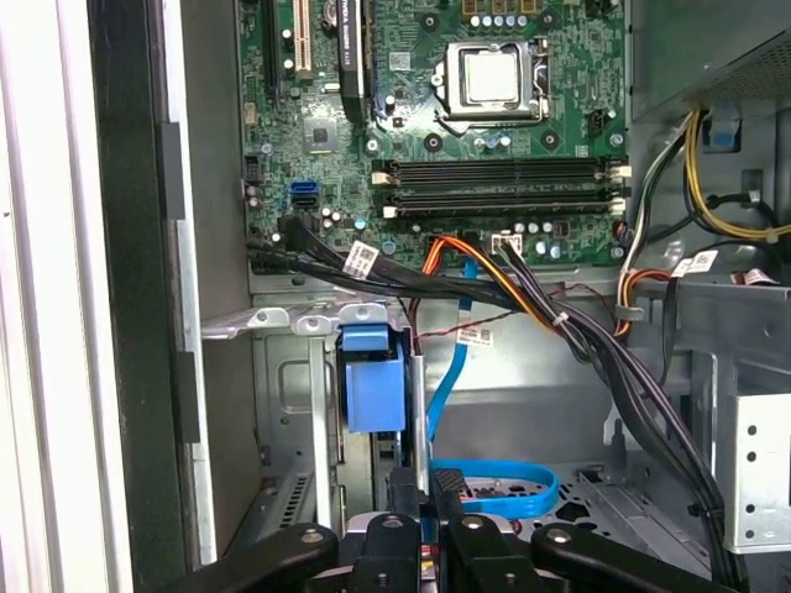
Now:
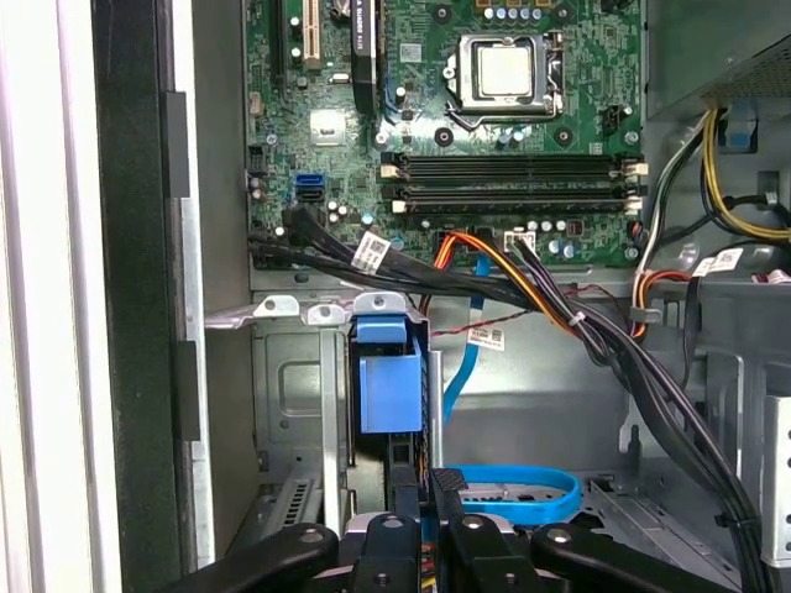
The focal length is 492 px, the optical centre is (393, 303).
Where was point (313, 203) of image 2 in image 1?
[308, 209]
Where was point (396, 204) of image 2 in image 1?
[386, 210]
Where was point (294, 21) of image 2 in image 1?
[286, 33]
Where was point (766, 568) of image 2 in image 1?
[732, 555]
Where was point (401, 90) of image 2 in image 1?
[390, 99]
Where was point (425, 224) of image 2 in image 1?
[416, 228]
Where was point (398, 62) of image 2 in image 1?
[388, 70]
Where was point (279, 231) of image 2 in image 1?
[276, 237]
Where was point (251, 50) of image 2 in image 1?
[245, 61]
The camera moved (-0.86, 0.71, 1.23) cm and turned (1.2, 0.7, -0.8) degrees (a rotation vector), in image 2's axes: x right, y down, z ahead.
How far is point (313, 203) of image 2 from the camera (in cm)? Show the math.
In image 1: (308, 209)
Lens distortion: small
Without the rotation = (308, 209) rotated by (-1.2, -0.7, 0.8) degrees = (303, 218)
Disparity in y = 218 − 203 = 15 px
Pixels from centre = 218 − 303 = -85 px
Depth = (focal length × move down − pixels from centre × move ahead) ÷ disparity = (492 × 0.71 − (-85) × 1.23) ÷ 15 = (349.32 − (-104.55)) ÷ 15 = 453.87 ÷ 15 = 30.3 cm
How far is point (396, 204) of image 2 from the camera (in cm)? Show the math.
In image 1: (386, 210)
Lens distortion: small
Without the rotation = (386, 210) rotated by (-1.2, -0.7, 0.8) degrees = (381, 220)
Disparity in y = 220 − 204 = 16 px
Pixels from centre = 220 − 303 = -83 px
Depth = (focal length × move down − pixels from centre × move ahead) ÷ disparity = (492 × 0.71 − (-83) × 1.23) ÷ 16 = (349.32 − (-102.09)) ÷ 16 = 451.41 ÷ 16 = 28.2 cm
